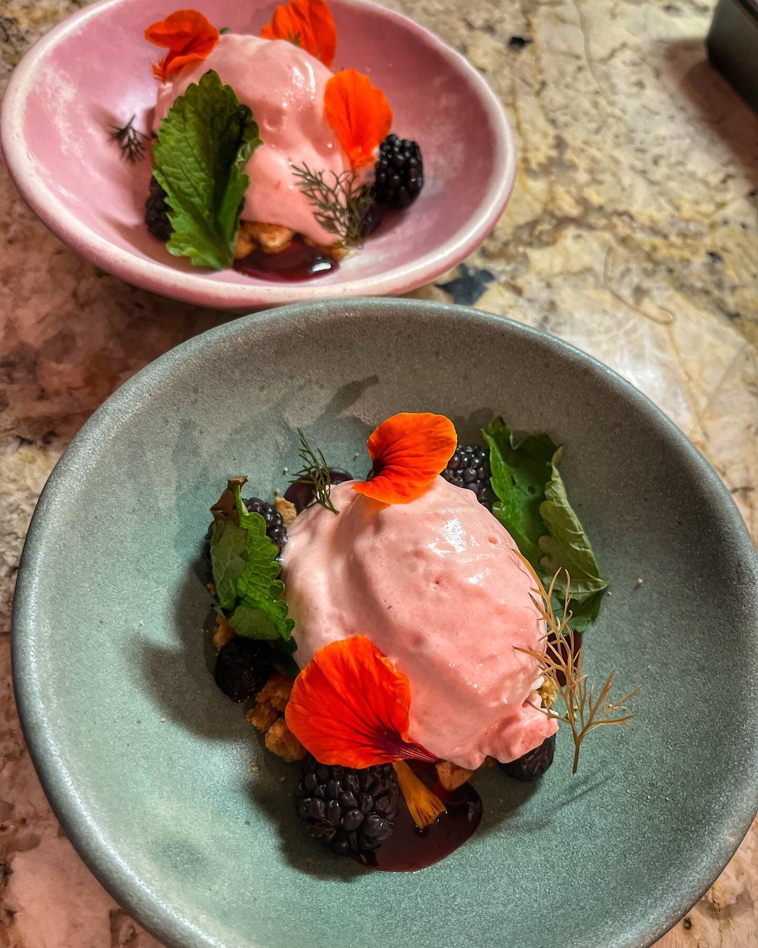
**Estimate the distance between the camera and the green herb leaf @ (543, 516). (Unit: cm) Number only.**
26.5

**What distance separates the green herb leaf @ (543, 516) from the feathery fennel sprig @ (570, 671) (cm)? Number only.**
5.1

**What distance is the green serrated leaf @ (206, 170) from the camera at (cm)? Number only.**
29.7

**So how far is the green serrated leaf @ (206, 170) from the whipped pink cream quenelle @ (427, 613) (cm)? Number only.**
14.1

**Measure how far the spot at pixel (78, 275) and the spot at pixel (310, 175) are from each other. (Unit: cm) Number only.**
6.9

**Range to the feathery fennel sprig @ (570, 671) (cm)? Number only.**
22.3

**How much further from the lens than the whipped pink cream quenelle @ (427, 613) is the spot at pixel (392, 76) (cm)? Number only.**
11.9

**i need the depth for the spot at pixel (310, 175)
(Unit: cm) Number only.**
30.8

